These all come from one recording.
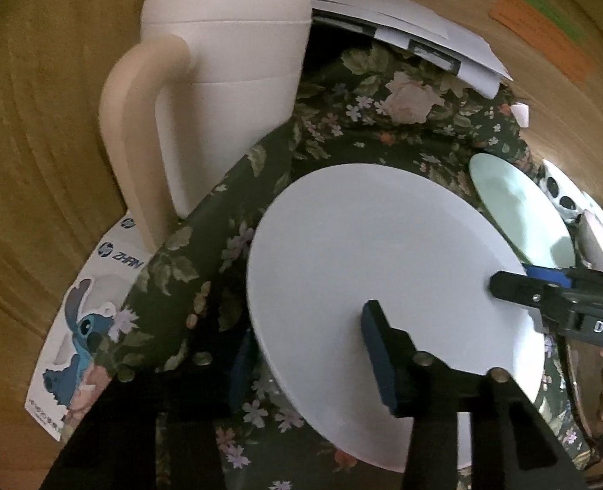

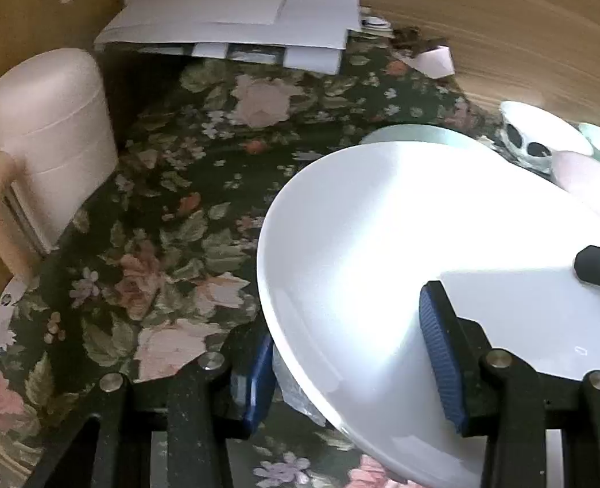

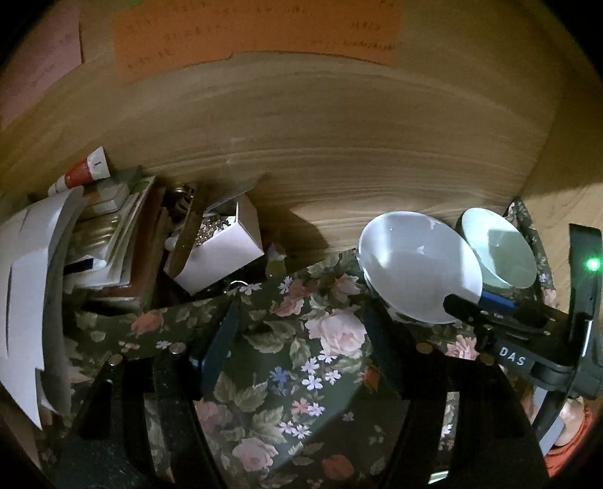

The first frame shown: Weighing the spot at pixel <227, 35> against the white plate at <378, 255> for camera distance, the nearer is the spot at pixel <227, 35>.
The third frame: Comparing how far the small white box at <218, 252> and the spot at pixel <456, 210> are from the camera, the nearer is the small white box at <218, 252>.
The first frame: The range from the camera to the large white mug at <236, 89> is 9.1 cm.
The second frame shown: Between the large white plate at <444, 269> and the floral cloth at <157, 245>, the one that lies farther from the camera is the floral cloth.
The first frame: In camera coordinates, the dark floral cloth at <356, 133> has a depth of 23.8 cm.
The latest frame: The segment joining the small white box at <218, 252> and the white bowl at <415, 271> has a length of 20.9 cm.
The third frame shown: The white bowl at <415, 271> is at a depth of 24.1 cm.
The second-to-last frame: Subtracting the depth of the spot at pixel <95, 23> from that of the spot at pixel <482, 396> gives -15.0 cm.
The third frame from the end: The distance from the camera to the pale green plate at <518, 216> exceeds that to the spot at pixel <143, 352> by 15.8 cm.
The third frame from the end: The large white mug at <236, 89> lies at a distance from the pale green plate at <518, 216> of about 30.6 cm.
